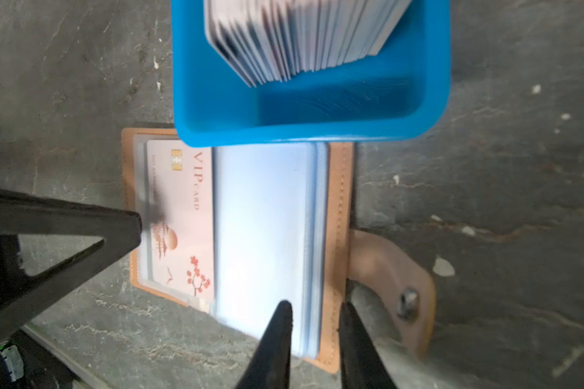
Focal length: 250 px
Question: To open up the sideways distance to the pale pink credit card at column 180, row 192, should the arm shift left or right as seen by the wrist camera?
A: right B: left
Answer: A

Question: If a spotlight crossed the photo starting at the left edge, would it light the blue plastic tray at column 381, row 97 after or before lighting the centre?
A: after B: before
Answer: A

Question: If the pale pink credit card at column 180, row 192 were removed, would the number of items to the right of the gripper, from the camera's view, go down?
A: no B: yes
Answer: A

